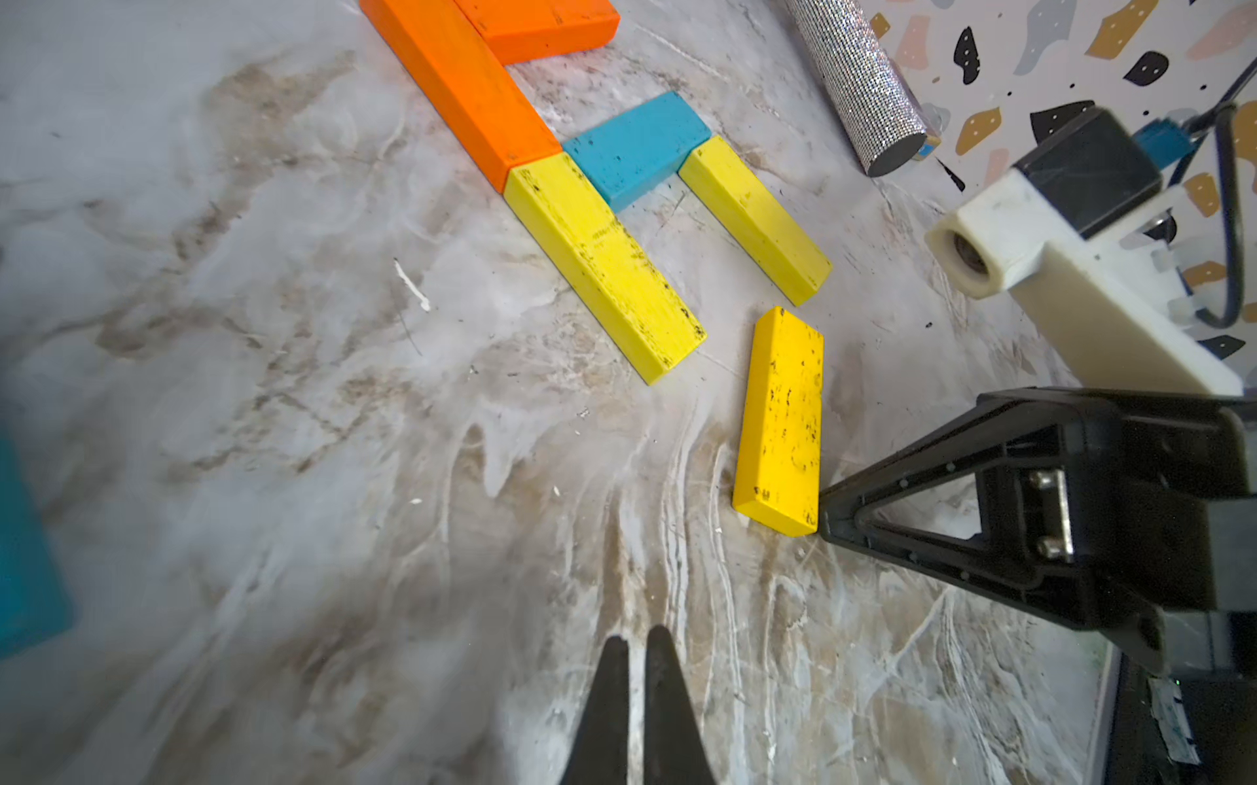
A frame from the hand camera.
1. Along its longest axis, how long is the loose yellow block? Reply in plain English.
It's about 91mm long.
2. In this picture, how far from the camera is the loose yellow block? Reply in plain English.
Approximately 174mm.
